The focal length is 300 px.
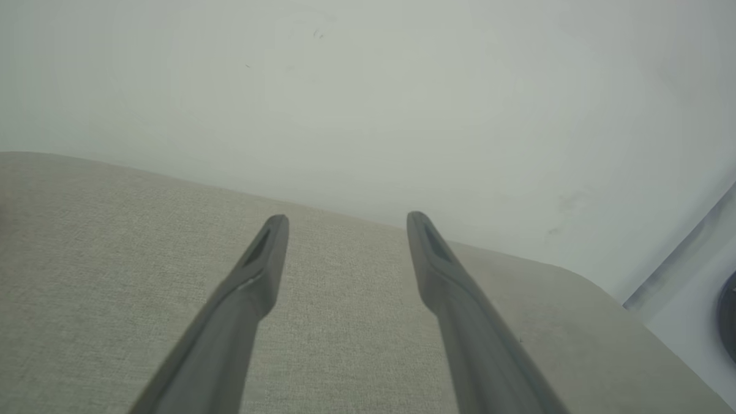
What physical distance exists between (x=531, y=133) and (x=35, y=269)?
2.719 ft

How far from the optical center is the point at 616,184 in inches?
31.95

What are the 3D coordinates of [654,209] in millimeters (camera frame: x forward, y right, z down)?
(885, 863, 7)

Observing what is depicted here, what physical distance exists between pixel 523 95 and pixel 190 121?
0.684 metres

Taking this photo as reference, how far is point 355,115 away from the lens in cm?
60.1

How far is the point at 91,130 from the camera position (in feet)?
1.736

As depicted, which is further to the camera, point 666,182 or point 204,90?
point 666,182

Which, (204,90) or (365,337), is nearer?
(365,337)

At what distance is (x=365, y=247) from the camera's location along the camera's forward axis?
425 mm

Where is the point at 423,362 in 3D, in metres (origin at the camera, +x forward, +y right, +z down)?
(0.281, 0.051, 0.145)

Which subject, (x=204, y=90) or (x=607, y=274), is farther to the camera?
(x=607, y=274)

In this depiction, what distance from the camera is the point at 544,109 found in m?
0.670

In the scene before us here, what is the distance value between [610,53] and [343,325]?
796mm

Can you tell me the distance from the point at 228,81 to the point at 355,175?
12.05 inches

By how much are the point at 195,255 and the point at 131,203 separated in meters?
0.121

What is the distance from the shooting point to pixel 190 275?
0.275 m

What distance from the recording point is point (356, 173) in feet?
2.166

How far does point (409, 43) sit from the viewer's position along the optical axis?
55.9 centimetres

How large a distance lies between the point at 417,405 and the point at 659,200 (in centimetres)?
105.2

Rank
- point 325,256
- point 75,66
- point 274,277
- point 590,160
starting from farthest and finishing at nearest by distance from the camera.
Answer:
point 590,160 > point 75,66 > point 325,256 > point 274,277

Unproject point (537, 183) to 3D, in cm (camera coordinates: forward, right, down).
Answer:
(75.9, 42.6, -6.0)

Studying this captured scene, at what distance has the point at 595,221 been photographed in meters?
0.859

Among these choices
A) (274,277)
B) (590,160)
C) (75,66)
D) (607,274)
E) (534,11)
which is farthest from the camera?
(607,274)
